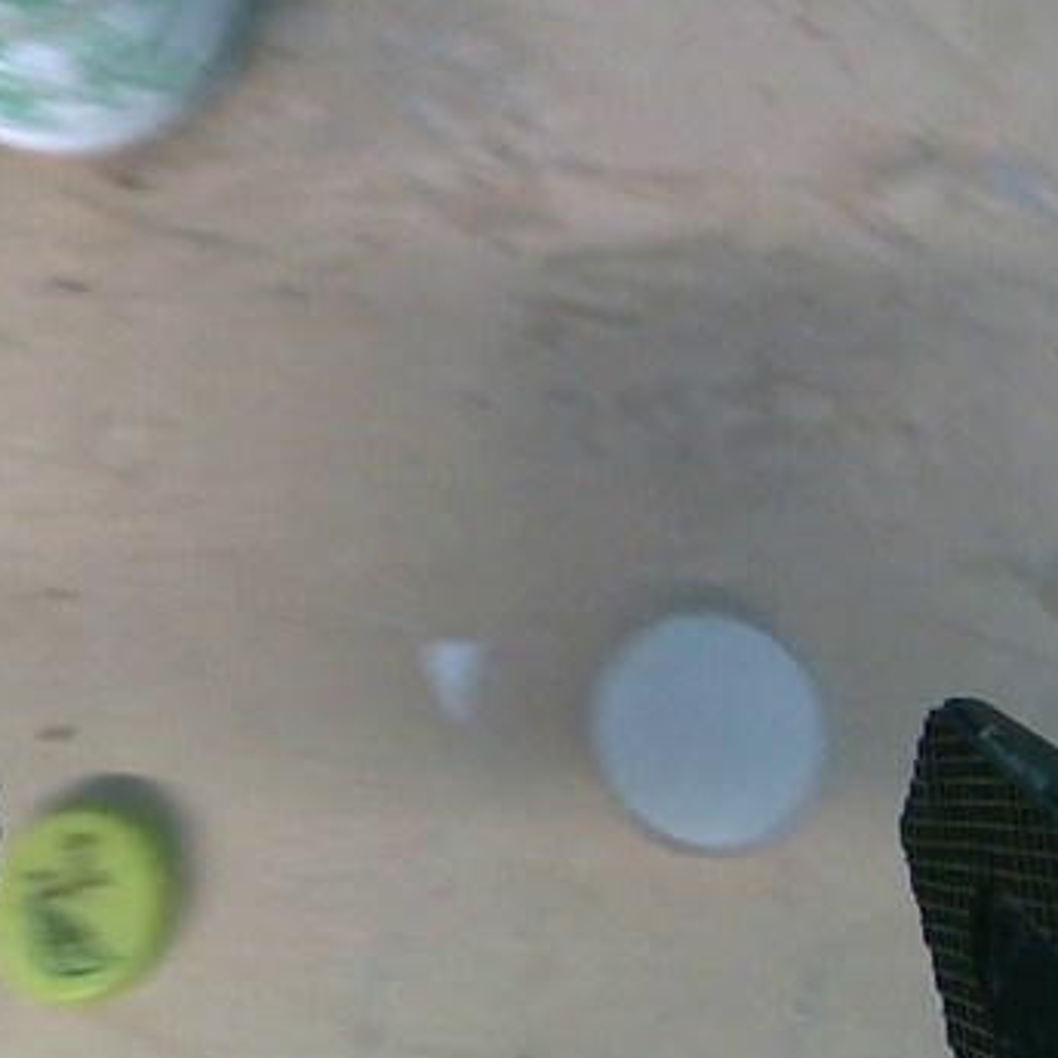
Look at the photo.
### Imagine arms parked at each side of the frame. Which arm, left or right, would need to stretch more to reach the yellow-green cap located at column 81, row 899?
(A) left (B) right
B

### Sweeping the yellow-green cap located at column 81, row 899 away from the white cap located at column 708, row 733 means moving it which way in the image, right or left?
(A) right (B) left
B

### Cutting the print down the middle and keeping only the left piece, would you still have most of the white cap located at column 708, row 733?
(A) no (B) yes
A

